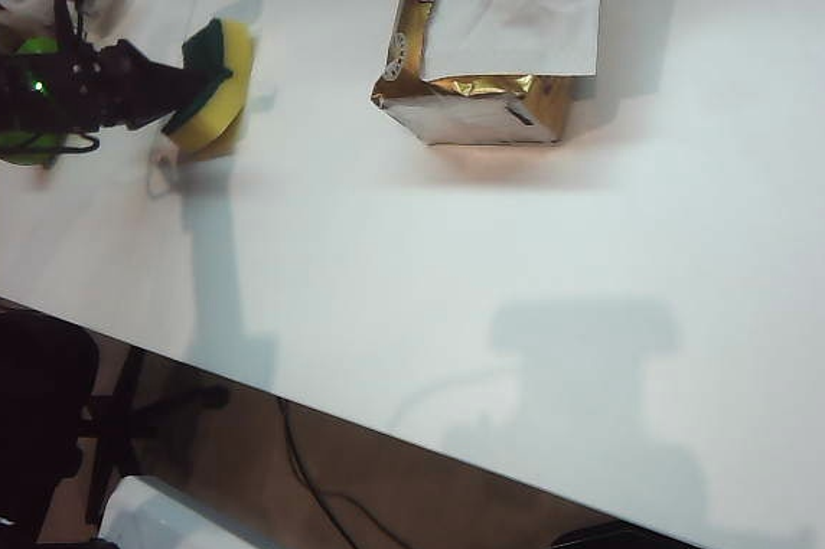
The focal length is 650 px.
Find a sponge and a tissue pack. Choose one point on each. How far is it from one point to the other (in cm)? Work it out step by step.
Sponge: at (218, 51), depth ≈ 53.8 cm
Tissue pack: at (465, 108), depth ≈ 33.5 cm
Gap across the image ≈ 23.1 cm
Depth gap = 53.8 − 33.5 = 20.3 cm
Straight-line distance = √(gap across the image² + depth gap²) = √(23.1² + 20.3²) = 30.8 cm
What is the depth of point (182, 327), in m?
0.550
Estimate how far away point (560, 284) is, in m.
0.334
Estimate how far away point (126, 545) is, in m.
0.547
